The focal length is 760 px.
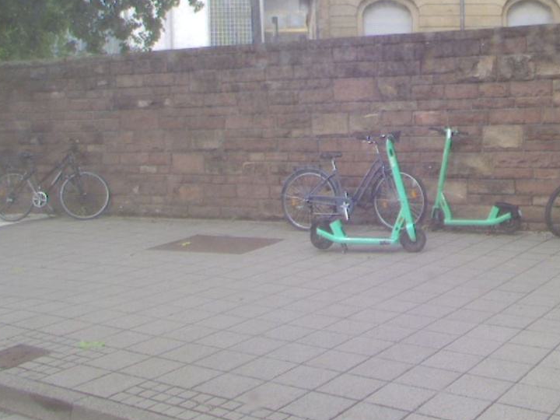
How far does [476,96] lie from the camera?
853cm

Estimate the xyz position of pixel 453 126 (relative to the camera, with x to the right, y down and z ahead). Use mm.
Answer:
(2031, -929, 8742)

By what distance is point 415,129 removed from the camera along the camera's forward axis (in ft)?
29.5

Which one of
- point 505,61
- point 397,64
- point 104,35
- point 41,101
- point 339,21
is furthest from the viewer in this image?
point 339,21

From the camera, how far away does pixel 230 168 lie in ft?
33.9

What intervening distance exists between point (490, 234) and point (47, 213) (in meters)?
6.87

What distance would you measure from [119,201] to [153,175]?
746 millimetres

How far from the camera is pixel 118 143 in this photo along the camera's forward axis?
37.1 feet

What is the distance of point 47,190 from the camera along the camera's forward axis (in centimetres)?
1209

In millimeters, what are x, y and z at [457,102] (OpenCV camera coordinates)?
(2078, -1200, 8687)

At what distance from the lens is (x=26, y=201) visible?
485 inches

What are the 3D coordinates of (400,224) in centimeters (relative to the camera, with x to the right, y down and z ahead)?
(120, 14, 756)

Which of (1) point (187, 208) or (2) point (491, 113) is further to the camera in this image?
(1) point (187, 208)

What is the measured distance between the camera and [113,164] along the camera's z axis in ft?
37.3

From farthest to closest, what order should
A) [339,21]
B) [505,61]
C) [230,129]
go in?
[339,21] → [230,129] → [505,61]

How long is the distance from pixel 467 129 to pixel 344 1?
1547 cm

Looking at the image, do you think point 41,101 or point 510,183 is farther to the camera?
point 41,101

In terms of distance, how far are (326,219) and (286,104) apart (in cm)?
245

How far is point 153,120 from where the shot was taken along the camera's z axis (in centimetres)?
1094

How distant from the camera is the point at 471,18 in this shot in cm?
2321

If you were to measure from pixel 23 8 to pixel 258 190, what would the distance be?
13780mm

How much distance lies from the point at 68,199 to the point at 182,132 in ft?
7.47
